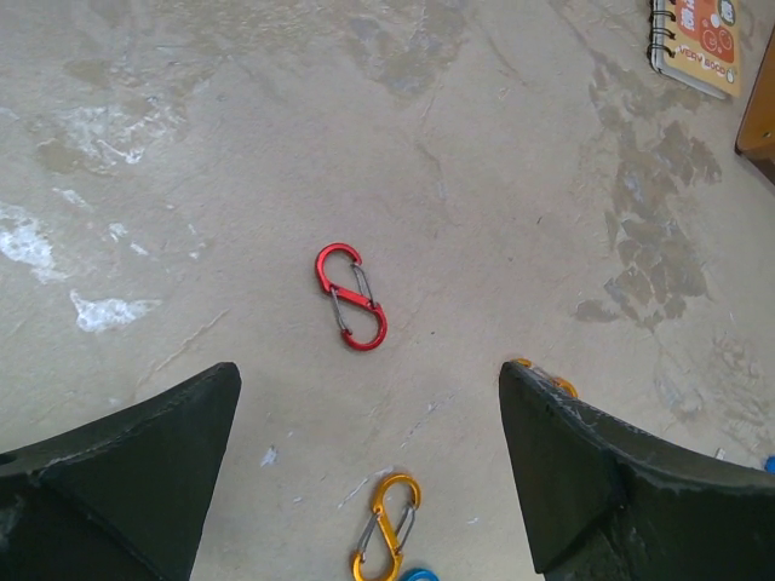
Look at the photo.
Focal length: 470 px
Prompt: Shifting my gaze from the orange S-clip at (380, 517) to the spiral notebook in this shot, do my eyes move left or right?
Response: right

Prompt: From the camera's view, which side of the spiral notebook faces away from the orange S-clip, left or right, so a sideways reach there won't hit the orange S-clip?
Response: right

